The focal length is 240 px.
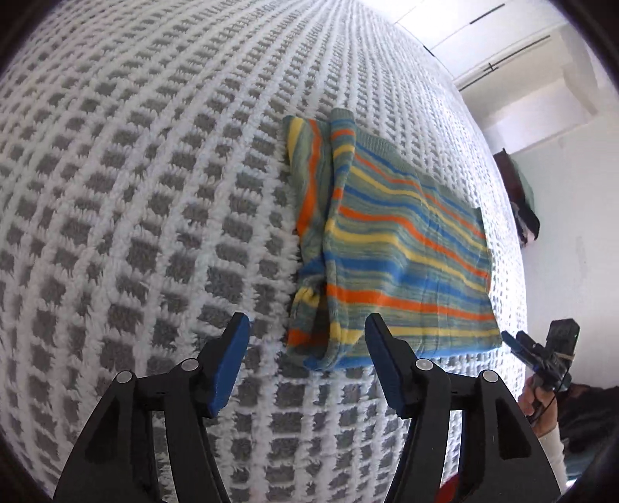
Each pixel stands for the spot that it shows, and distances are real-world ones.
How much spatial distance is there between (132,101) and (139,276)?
0.601 feet

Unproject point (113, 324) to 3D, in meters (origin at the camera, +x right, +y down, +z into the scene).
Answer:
(-0.138, 0.050, 0.122)

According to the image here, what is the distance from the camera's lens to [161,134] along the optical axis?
0.172 m

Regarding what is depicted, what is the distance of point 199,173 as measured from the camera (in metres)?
0.187

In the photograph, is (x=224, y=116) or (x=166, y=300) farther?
(x=224, y=116)

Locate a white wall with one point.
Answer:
(573,217)

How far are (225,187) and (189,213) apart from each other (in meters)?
0.042

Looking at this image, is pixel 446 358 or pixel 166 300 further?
pixel 446 358

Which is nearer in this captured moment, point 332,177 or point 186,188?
point 186,188

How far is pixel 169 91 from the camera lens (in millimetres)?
180

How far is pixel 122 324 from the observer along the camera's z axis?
127 millimetres

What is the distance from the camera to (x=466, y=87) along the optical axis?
176.0 centimetres

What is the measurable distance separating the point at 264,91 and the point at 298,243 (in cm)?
20.7

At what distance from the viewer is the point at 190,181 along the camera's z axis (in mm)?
181

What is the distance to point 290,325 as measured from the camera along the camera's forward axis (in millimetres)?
196

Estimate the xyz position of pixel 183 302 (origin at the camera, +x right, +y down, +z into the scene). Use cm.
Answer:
(-9.2, 3.5, 15.7)

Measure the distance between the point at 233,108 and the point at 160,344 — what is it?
0.244 metres

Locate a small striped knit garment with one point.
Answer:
(391,248)

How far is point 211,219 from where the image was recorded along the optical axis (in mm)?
184
